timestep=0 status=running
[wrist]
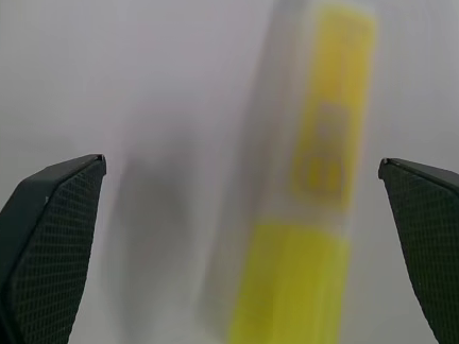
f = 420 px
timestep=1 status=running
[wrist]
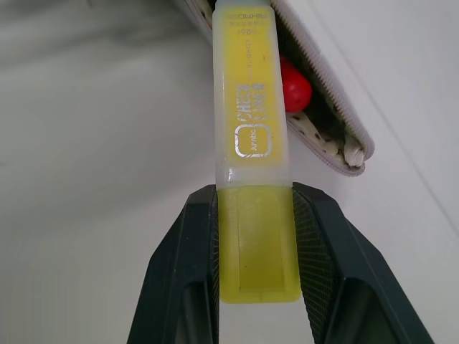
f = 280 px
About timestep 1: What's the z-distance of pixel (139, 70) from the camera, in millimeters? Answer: 184 mm or so.
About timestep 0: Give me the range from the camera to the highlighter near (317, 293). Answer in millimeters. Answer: The highlighter near (317, 293) sits about 120 mm away.
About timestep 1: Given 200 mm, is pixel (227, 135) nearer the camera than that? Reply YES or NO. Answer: YES
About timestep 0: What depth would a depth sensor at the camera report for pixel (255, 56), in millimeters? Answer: It's roughly 142 mm from the lens.
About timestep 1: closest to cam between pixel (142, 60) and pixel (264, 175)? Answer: Pixel (264, 175).
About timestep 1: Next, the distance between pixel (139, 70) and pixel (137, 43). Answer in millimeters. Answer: I get 22 mm.
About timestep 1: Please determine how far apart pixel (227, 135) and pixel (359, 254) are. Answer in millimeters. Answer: That's roughly 53 mm.
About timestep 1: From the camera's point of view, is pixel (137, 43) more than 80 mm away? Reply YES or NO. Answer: YES
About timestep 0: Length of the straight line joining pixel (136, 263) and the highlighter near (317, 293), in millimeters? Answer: Looks like 50 mm.
